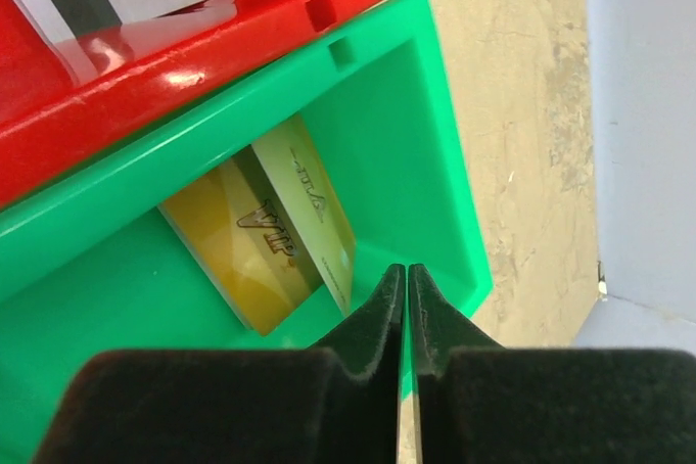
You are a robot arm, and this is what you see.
(1) From where this photo was taken, how far away is the gold credit card at pixel 286,152 (centimetres)? Roughly is fine.
Solution: Its depth is about 16 centimeters.
(2) What lateral offset do the fingertips have to make up to be aligned with the gold credit card at pixel 286,152 (centimetres)? Roughly is fine.
Solution: From here, 4 centimeters to the left.
(3) Compute the lateral displacement of the green bin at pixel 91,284 from the center of the fingertips. (Unit: centimetres) Roughly is fine.
Solution: It comes to 10 centimeters to the left.
